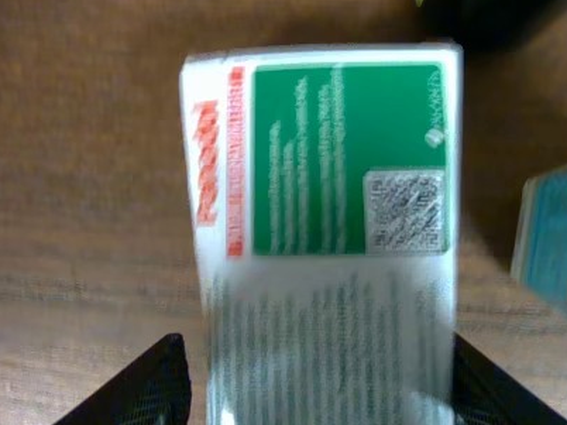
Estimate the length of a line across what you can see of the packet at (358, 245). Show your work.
True size ≈ 4.4 cm
Edges: (195, 245), (454, 245)
Apparent size = 454 - 195 = 259 px
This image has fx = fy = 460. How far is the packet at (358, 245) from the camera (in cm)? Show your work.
Distance from the camera = focal length * true size / apparent size = 460 * 4.4 / 259 = 7.8 cm
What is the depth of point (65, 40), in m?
0.117
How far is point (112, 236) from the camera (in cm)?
11.5
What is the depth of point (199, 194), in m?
0.079
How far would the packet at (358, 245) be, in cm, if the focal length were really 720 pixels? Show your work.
Distance from the camera = focal length * true size / apparent size = 720 * 4.4 / 259 = 12.2 cm
